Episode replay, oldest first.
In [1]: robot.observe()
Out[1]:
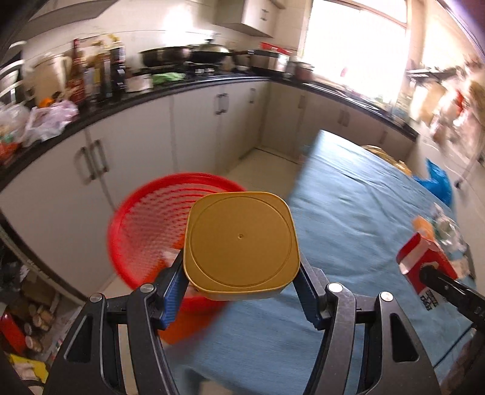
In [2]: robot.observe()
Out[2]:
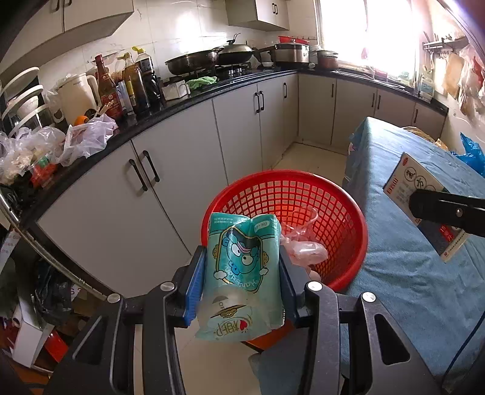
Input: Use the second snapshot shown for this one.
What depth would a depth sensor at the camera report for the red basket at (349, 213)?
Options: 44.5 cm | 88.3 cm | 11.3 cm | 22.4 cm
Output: 22.4 cm
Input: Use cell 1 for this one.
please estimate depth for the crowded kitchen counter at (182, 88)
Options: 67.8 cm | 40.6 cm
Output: 67.8 cm
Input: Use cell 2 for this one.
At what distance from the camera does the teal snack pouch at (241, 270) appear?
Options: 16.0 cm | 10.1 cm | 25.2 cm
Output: 10.1 cm
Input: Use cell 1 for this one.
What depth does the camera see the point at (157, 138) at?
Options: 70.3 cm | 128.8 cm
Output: 70.3 cm
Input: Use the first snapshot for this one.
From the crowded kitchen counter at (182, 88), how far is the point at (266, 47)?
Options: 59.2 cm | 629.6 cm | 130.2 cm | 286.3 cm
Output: 130.2 cm
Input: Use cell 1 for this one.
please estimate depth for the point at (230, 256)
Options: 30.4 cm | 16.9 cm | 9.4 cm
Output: 9.4 cm
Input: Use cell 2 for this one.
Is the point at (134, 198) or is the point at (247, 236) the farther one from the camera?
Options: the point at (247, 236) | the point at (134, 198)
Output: the point at (134, 198)
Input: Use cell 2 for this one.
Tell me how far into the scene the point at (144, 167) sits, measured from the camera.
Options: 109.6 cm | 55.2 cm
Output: 55.2 cm
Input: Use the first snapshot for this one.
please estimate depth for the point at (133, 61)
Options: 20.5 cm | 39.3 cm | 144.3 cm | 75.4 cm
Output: 75.4 cm
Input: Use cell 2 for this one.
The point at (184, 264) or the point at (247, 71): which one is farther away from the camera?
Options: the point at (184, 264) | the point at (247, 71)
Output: the point at (247, 71)
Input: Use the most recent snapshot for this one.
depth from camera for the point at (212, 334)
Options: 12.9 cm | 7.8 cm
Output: 7.8 cm
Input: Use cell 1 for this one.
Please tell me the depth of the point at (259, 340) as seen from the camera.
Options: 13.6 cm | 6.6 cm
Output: 13.6 cm
